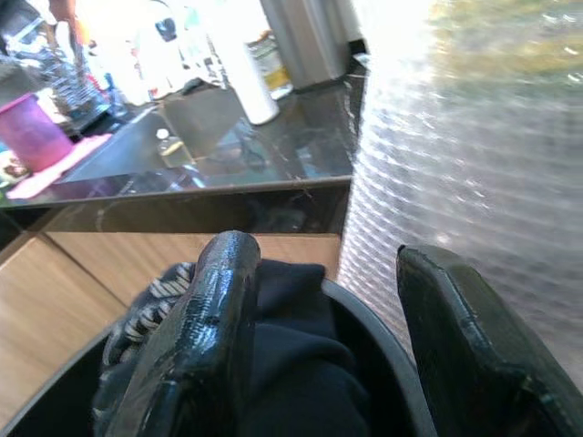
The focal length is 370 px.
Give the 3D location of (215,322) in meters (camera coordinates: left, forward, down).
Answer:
(0.014, 0.063, 0.018)

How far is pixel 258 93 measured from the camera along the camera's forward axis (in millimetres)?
629

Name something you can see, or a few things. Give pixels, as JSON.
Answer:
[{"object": "dark counter", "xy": [227, 146]}]

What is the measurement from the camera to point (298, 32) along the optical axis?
2.032 ft

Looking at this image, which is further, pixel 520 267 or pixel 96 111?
pixel 96 111

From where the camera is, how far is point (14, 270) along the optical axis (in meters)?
0.909

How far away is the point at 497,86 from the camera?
0.134 meters

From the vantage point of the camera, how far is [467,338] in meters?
0.064

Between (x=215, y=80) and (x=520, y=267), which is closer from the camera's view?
(x=520, y=267)

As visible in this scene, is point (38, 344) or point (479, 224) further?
point (38, 344)

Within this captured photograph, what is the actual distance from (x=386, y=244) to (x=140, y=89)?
1.098 m

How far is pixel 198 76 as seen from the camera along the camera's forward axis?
984 millimetres

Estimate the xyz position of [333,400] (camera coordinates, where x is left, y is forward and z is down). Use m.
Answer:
(-0.014, 0.139, 0.069)

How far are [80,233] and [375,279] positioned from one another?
0.873 meters

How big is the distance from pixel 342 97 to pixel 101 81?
0.864m

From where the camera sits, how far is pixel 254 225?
0.573 metres

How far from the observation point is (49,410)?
0.253m

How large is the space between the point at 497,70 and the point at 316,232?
1.280 ft
